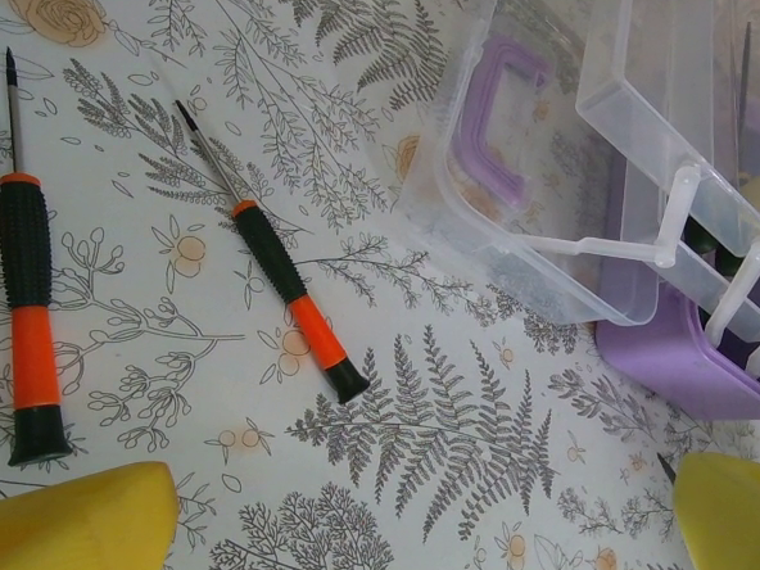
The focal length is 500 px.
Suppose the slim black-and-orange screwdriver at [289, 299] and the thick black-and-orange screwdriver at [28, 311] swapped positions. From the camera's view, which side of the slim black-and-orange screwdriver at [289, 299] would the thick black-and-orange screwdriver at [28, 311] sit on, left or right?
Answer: Right.
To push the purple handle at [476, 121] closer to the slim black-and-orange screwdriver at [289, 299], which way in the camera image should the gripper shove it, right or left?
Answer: Left.
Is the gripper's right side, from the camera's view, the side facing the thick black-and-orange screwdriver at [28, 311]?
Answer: No.
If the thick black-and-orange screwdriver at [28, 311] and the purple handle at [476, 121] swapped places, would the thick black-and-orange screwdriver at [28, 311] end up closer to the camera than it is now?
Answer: No.
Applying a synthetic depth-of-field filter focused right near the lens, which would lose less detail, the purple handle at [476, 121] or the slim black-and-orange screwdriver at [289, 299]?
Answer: The slim black-and-orange screwdriver.
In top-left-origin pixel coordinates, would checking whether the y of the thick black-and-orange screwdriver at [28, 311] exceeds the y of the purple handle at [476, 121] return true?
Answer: Yes.
